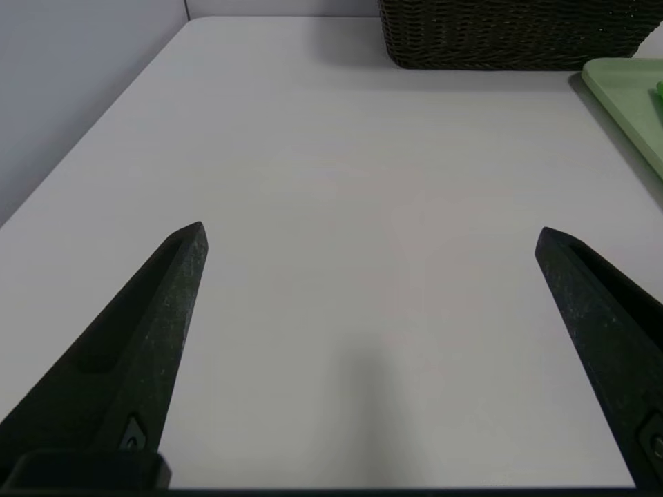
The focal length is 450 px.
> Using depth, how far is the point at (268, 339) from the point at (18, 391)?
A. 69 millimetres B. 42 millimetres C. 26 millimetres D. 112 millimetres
D
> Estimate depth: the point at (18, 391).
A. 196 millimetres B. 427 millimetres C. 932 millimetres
A
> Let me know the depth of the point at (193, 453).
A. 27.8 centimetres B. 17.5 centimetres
B
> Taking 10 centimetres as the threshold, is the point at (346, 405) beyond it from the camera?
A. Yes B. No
A
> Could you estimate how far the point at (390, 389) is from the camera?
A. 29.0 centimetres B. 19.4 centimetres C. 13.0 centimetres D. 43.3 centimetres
B
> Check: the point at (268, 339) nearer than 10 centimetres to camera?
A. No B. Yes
A
